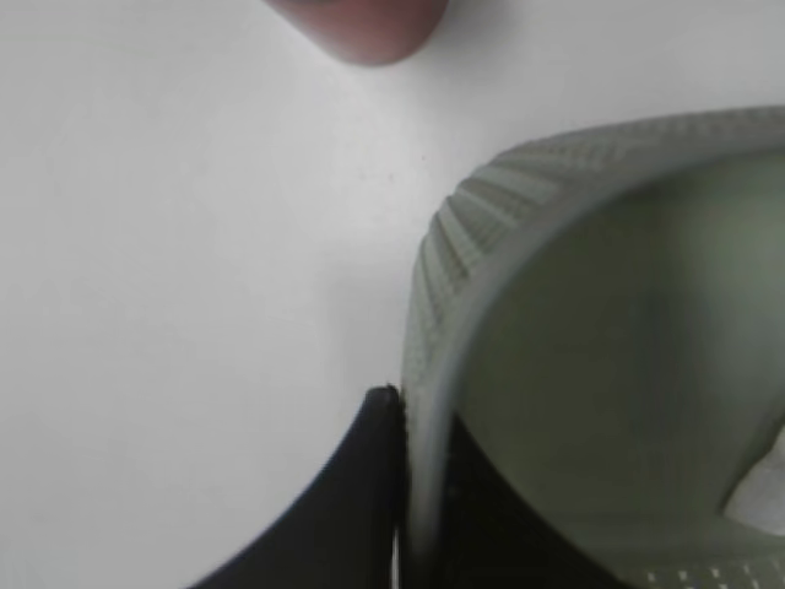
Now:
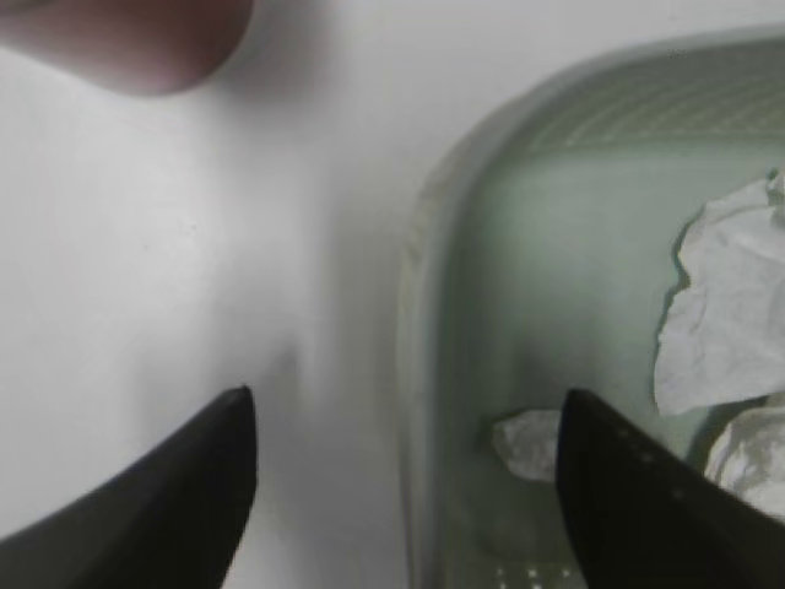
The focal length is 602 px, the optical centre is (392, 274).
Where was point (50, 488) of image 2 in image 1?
[304, 335]
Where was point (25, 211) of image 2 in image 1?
[269, 131]
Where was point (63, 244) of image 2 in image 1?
[295, 152]
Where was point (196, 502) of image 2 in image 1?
on the gripper
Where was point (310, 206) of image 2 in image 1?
[468, 97]
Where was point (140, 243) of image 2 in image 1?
[346, 145]
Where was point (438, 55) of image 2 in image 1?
out of view
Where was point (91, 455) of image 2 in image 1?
[329, 310]
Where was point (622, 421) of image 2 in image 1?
on the gripper
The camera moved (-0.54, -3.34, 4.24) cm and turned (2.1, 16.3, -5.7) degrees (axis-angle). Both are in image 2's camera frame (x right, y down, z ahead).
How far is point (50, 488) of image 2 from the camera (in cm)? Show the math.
Match in image 1: (304, 335)
Lens distortion: small
Without the rotation = (304, 335) rotated by (-2.1, -16.3, 5.7) degrees = (108, 345)
Parallax in y = 345 - 488 = -143 px
Pixels from centre = 345 - 274 = 71 px
Depth = (focal length · move down - pixels from centre · move ahead) / parallax = (602 · (-3.34) - 71 · 4.24) / (-143) = (-2010.68 - 301.04) / (-143) = -2311.72 / (-143) = 16.2 cm
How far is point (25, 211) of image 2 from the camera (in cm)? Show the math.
Match in image 1: (269, 131)
Lens distortion: small
Without the rotation = (269, 131) rotated by (-2.1, -16.3, 5.7) degrees = (92, 119)
Parallax in y = 119 - 211 = -92 px
Pixels from centre = 119 - 274 = -155 px
Depth = (focal length · move down - pixels from centre · move ahead) / parallax = (602 · (-3.34) - (-155) · 4.24) / (-92) = (-2010.68 - (-657.2)) / (-92) = -1353.48 / (-92) = 14.7 cm
